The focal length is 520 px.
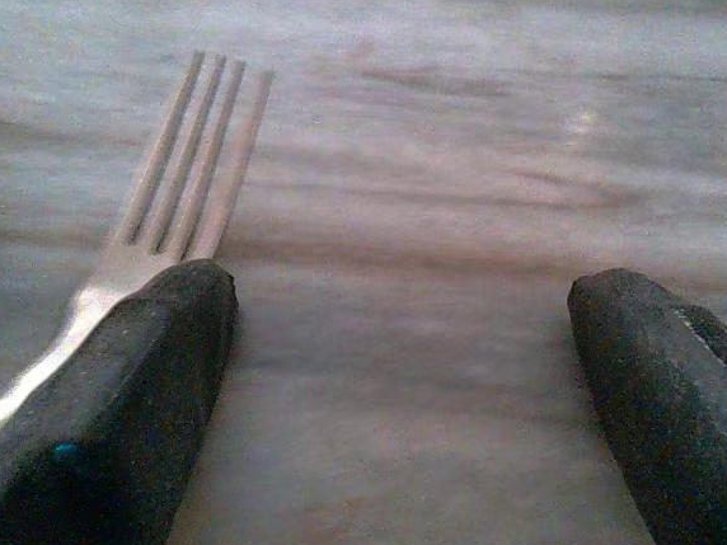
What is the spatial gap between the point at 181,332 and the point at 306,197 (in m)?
0.048

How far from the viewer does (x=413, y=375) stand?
88mm

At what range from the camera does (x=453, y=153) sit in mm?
124

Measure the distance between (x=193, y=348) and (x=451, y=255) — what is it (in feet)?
0.174

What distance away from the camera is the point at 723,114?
13.5 cm

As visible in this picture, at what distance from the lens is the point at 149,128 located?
0.126 m

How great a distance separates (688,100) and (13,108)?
17.9cm

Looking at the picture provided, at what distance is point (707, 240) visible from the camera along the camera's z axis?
0.351ft

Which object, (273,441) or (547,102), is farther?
(547,102)

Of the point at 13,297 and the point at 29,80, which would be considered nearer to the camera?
the point at 13,297

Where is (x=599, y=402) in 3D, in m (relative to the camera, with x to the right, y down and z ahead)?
(0.037, 0.021, 0.081)

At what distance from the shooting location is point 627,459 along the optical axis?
0.234 ft

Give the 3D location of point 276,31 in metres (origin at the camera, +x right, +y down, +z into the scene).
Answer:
(-0.027, -0.074, 0.158)

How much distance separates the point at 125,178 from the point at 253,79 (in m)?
0.047

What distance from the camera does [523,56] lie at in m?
0.151

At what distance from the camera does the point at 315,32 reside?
15.8cm

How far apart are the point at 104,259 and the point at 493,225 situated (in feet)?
0.262

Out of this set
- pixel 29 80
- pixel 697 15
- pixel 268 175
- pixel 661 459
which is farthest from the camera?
pixel 697 15

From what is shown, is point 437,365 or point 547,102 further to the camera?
point 547,102

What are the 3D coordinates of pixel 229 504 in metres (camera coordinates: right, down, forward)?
(-0.020, 0.034, 0.075)

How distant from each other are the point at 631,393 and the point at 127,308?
0.073 metres

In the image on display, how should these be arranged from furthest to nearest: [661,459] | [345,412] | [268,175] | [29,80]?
1. [29,80]
2. [268,175]
3. [345,412]
4. [661,459]

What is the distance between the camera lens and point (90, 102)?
0.133 meters
